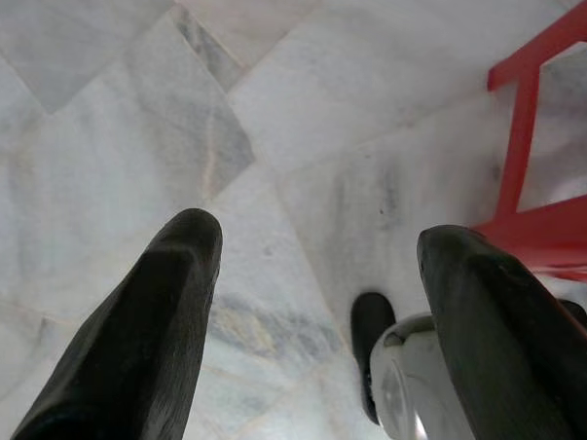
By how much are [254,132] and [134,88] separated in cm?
23.8

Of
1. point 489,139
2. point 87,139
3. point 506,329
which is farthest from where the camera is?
point 87,139

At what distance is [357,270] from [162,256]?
22.63 inches

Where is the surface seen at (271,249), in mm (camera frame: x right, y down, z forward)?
(-37, 49, 650)

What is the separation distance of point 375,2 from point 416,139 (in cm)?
24.6

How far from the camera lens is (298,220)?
0.648m

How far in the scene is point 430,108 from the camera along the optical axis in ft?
2.081

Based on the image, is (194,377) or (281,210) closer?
(194,377)

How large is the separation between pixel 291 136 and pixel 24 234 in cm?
51.0

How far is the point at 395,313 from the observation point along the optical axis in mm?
618

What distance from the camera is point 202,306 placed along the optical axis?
0.085 metres

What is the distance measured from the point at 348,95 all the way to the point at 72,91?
1.653 ft

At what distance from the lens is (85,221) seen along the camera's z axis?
0.694m

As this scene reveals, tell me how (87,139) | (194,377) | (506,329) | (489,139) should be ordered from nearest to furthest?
1. (506,329)
2. (194,377)
3. (489,139)
4. (87,139)

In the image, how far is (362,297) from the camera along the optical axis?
0.624 metres

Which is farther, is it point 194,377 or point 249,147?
point 249,147

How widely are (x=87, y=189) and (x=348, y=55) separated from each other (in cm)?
51.0

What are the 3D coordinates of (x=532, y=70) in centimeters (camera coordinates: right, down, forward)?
(31.1, -19.4, 50.7)

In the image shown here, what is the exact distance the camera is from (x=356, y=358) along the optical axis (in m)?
0.617

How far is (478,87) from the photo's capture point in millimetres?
626

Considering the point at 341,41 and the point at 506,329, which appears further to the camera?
the point at 341,41

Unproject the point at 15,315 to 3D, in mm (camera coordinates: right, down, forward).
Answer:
(-493, 170, 698)

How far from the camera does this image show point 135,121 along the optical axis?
2.280 ft
